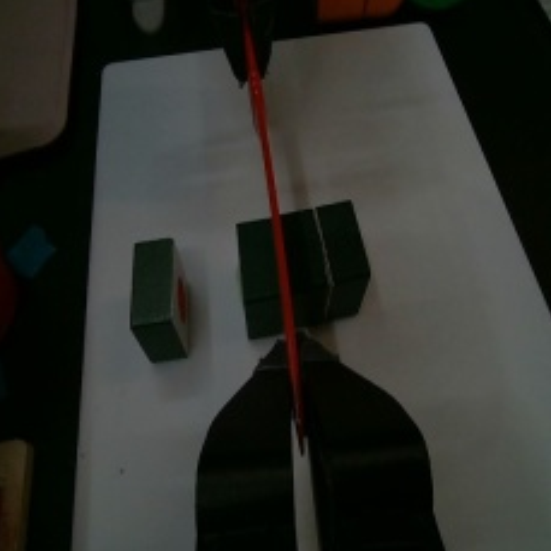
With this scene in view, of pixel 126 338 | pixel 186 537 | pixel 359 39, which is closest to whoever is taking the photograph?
pixel 186 537

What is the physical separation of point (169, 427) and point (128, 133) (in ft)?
0.518

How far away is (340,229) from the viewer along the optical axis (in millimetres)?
179

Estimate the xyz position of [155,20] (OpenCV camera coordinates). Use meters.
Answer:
(-0.094, -0.149, 0.294)

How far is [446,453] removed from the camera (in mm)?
173

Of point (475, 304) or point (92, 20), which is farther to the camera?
point (92, 20)

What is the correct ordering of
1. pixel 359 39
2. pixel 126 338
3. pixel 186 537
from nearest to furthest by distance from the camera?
pixel 186 537, pixel 126 338, pixel 359 39

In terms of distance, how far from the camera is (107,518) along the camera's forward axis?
170 millimetres

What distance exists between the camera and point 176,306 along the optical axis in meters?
0.181

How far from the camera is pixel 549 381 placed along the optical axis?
184 mm

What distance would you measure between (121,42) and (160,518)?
26.8cm

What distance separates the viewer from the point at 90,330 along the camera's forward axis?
20.6 cm

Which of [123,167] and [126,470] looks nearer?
[126,470]

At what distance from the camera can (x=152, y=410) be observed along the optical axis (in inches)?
7.38

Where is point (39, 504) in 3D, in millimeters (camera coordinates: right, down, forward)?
(-112, 82, 176)

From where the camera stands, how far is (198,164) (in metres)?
0.246

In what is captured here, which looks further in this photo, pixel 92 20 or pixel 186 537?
pixel 92 20

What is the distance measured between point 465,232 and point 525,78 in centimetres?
12.7

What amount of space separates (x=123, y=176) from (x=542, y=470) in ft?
0.870

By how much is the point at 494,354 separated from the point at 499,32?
21.4cm

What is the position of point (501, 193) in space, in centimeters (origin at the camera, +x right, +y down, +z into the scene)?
(14.3, -3.9, 23.1)

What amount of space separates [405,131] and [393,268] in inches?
3.25

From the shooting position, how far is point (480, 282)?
8.14 inches
